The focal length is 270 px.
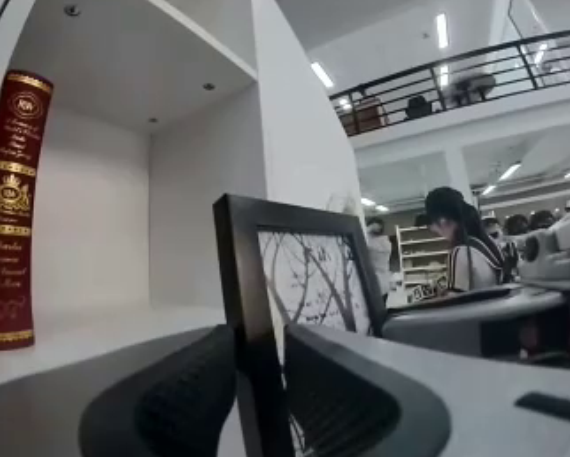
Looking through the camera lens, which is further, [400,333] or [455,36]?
[455,36]

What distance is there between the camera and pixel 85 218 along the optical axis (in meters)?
0.323

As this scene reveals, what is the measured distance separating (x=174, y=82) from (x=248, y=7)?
18.2cm

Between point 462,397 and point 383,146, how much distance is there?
12.733 ft

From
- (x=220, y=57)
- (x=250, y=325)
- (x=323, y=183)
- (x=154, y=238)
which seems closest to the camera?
(x=250, y=325)

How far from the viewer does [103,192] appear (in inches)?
13.74

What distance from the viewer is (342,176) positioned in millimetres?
1555

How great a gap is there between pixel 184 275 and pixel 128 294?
106mm

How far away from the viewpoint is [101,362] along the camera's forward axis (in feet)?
0.215

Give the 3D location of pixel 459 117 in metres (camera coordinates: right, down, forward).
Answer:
(2.271, -1.363, 2.964)

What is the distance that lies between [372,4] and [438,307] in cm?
503.1

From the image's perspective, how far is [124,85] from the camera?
27.5cm

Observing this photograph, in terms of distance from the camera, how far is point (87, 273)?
1.047 feet

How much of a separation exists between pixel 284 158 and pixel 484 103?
3.455m

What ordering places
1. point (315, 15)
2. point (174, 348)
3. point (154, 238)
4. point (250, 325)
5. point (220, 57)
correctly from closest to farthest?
point (174, 348)
point (250, 325)
point (220, 57)
point (154, 238)
point (315, 15)

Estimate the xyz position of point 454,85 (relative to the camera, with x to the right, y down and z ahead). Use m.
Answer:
(2.578, -2.058, 3.342)

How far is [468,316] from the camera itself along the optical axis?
4.87 inches

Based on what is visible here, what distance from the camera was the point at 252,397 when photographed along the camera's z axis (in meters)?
0.103

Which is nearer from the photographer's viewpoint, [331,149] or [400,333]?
[400,333]

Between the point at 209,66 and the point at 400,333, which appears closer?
the point at 400,333

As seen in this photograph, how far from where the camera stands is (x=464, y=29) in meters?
3.533

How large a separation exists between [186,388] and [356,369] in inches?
1.98

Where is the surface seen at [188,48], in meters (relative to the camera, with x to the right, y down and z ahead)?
(-0.102, -0.194, 0.239)
